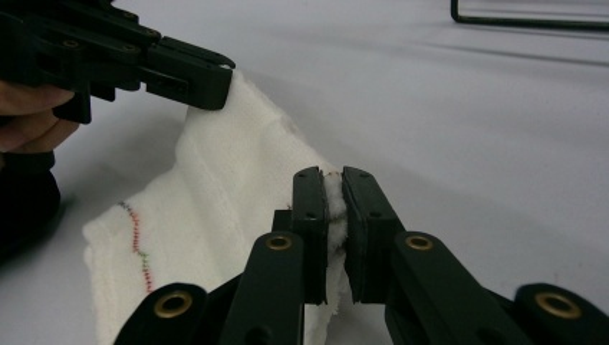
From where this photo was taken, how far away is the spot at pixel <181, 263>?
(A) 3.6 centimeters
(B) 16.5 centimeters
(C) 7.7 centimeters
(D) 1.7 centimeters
B
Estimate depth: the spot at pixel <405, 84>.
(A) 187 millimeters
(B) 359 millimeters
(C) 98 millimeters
A
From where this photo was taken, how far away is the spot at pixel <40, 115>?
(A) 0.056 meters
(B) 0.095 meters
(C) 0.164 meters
C
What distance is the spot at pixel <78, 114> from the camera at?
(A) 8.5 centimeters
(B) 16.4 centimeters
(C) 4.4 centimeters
B
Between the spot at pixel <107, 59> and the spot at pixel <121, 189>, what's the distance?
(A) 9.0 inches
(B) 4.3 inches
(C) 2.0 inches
B
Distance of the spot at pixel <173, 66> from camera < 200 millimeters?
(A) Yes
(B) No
A
